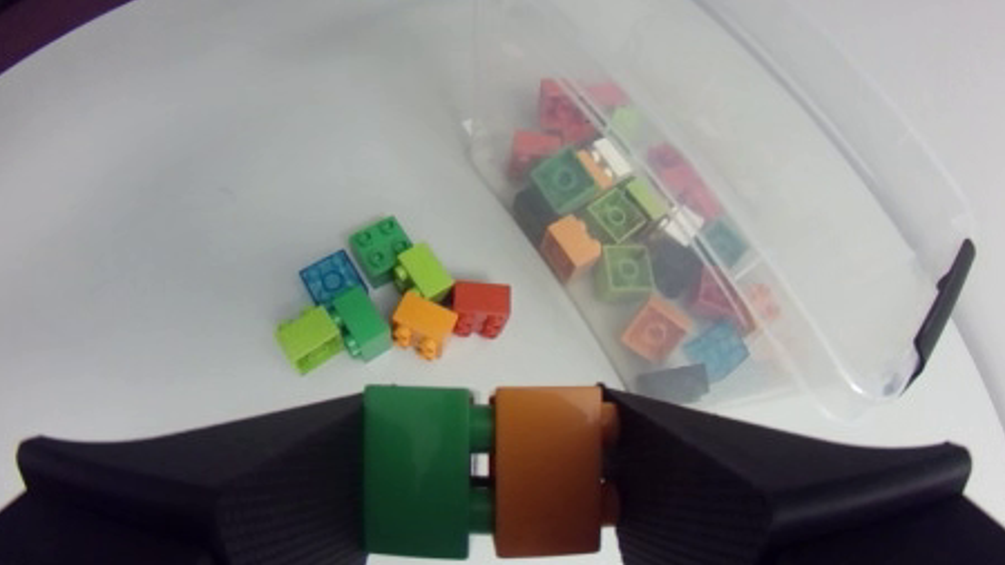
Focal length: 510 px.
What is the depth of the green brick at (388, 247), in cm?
30.8
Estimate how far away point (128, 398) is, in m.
0.241
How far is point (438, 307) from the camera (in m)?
0.273
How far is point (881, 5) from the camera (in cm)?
35.7
